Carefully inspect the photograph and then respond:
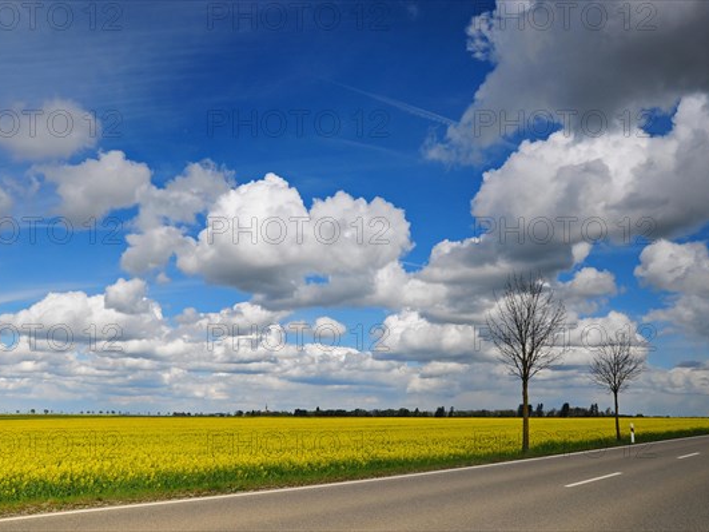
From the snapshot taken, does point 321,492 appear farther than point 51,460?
No

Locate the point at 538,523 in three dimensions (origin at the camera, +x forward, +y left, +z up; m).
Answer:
(10.08, -2.76, -3.85)

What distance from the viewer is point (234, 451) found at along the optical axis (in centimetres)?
2506

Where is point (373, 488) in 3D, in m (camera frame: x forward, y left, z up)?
(13.89, -0.39, -4.62)

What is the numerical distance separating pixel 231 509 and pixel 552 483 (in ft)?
26.0

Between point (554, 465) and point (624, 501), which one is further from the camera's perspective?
point (554, 465)

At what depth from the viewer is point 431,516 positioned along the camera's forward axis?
10.4 metres

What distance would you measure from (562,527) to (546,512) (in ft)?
4.13

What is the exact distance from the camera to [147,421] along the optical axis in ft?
204

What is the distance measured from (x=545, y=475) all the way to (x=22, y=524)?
41.0 feet

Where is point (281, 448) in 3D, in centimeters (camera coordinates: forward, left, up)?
(2600, 287, -712)

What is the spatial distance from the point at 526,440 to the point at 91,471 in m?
17.5

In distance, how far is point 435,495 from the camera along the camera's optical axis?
42.4ft

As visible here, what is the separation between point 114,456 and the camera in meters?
21.9

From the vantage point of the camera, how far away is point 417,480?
15618 mm

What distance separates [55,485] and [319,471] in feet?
21.7

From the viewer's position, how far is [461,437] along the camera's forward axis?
36748mm

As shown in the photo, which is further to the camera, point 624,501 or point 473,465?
point 473,465

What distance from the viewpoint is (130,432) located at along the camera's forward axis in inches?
1580

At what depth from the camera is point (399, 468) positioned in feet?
60.9

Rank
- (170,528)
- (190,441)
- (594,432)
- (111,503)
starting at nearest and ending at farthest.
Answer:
1. (170,528)
2. (111,503)
3. (190,441)
4. (594,432)

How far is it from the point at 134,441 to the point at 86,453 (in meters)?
8.14

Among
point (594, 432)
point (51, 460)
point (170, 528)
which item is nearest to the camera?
point (170, 528)
